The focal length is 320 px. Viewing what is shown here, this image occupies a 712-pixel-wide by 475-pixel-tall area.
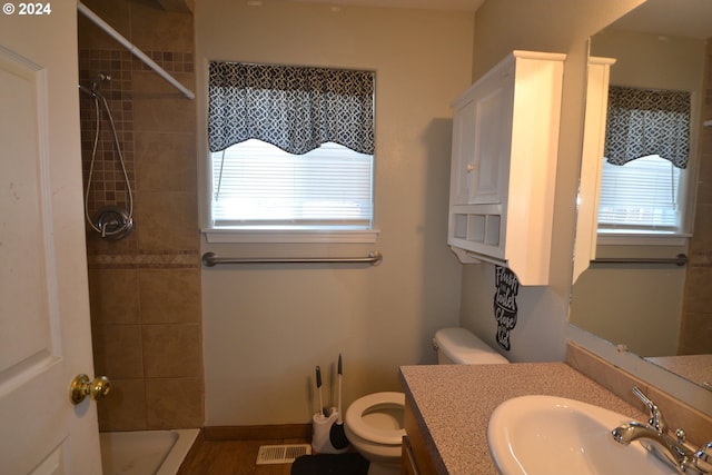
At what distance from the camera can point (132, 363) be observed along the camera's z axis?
178cm

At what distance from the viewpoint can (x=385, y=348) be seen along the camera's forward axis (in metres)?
1.91

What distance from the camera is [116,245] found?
1.72m

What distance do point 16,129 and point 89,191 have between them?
137 cm

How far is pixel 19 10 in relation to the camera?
1.91 feet

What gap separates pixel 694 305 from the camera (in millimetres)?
724

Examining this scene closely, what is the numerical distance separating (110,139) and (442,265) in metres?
1.94

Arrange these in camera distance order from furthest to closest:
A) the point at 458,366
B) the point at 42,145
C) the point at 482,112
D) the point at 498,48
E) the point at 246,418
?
1. the point at 246,418
2. the point at 498,48
3. the point at 482,112
4. the point at 458,366
5. the point at 42,145

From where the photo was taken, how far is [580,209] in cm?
101

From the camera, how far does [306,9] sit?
1.69 m

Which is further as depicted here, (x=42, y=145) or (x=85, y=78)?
(x=85, y=78)

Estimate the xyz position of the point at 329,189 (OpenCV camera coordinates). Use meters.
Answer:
(-0.15, -0.28, 1.83)

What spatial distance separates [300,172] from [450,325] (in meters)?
1.27

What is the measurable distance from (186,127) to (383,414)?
1845 mm

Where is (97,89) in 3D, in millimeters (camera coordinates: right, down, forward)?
(-1326, -759, 1627)

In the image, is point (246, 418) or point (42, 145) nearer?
point (42, 145)

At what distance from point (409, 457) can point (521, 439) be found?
0.37 metres

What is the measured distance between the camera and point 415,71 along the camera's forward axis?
177cm

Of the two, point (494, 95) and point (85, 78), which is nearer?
point (494, 95)

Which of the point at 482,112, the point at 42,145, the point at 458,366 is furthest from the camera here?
the point at 482,112

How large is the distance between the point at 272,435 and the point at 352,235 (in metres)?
1.28

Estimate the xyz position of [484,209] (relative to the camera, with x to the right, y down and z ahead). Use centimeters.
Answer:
(50, -11, 123)

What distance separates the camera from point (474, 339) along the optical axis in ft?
5.26
